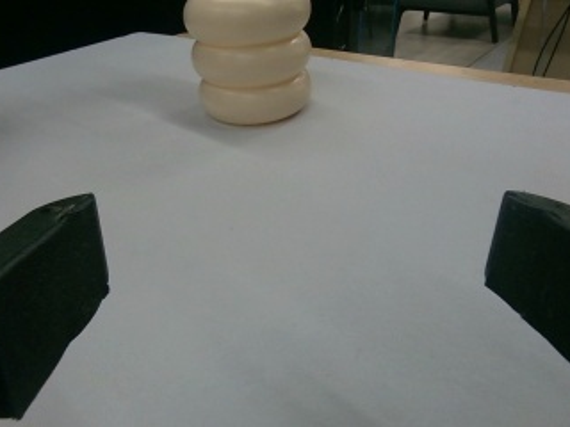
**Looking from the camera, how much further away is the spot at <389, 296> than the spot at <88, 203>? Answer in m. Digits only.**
0.096

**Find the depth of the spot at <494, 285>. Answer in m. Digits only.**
0.093

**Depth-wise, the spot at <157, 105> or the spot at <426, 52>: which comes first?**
spot at <157, 105>

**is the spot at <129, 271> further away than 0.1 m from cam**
Yep

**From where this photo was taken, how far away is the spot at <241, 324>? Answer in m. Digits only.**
0.168

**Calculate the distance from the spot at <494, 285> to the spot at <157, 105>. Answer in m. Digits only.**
0.368

